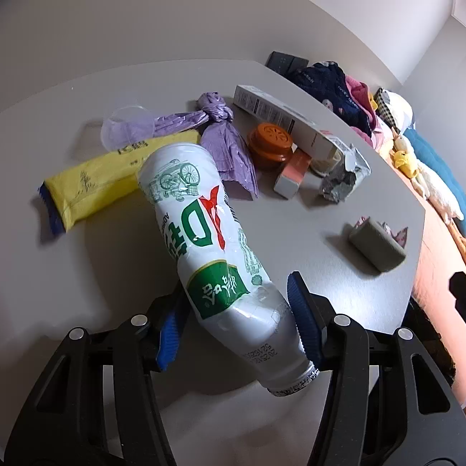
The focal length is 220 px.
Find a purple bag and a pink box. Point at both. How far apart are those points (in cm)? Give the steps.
Purple bag: at (219, 143), depth ≈ 17.3 cm
Pink box: at (290, 172), depth ≈ 18.2 cm
Gap in the image plane ≈ 6.4 cm
Depth gap = 18.2 − 17.3 = 0.9 cm
Straight-line distance = √(gap in the image plane² + depth gap²) = √(6.4² + 0.9²) = 6.5 cm
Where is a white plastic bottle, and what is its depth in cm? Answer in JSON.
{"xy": [212, 243], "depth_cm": 9.1}
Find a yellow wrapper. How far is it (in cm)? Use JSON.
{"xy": [98, 182], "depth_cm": 11.4}
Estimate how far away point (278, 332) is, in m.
0.087
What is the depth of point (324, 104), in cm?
47.8
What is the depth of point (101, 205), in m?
0.121
